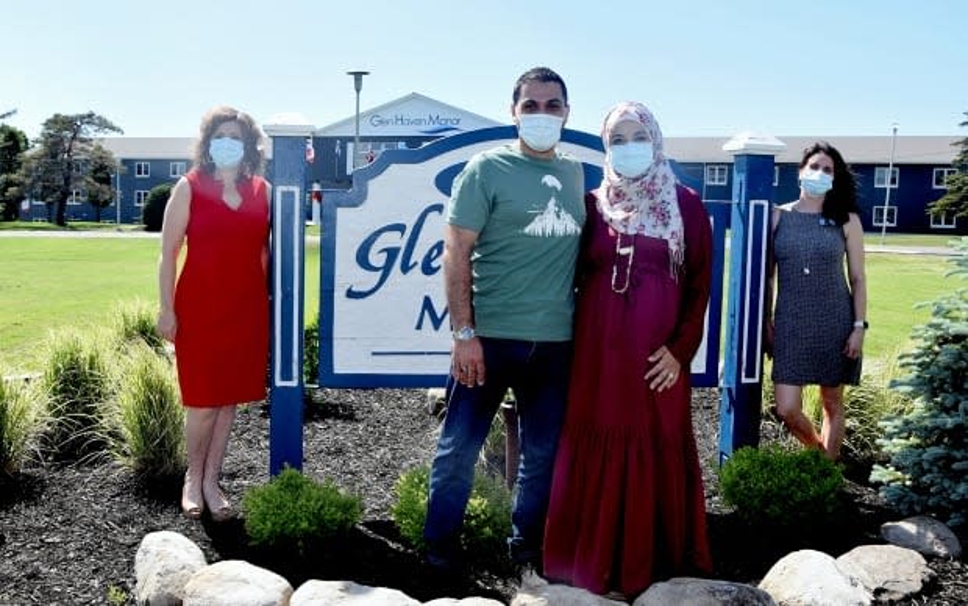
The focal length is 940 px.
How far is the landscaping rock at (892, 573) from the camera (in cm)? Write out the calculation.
Endpoints: (845, 571), (934, 571)
Actual span ≈ 36.1 cm
Span in pixels = 934 - 845 = 89 px
Depth = focal length × actual span / span in pixels = 940 × 36.1 / 89 = 381.3 cm
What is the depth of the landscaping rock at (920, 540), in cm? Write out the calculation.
Endpoints: (881, 525), (961, 551)
Actual span ≈ 37.9 cm
Span in pixels = √((961 - 881)² + (551 - 525)²) = 84 px
Depth = focal length × actual span / span in pixels = 940 × 37.9 / 84 = 424.1 cm
